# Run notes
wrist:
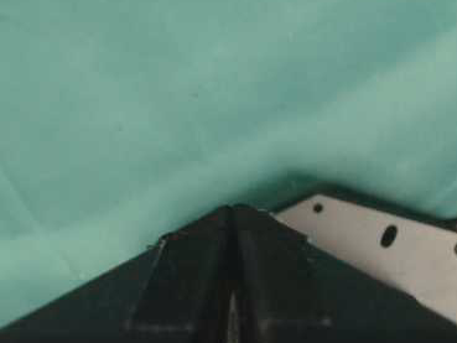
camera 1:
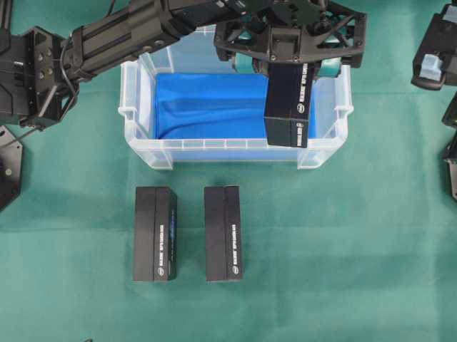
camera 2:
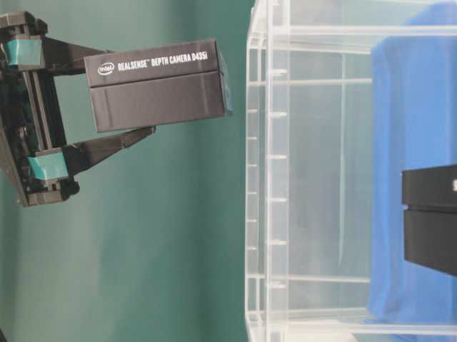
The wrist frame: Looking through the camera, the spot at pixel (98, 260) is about 0.15 m away.
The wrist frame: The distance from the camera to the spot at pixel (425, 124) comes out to 0.14 m.
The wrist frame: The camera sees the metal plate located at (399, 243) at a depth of 0.14 m.
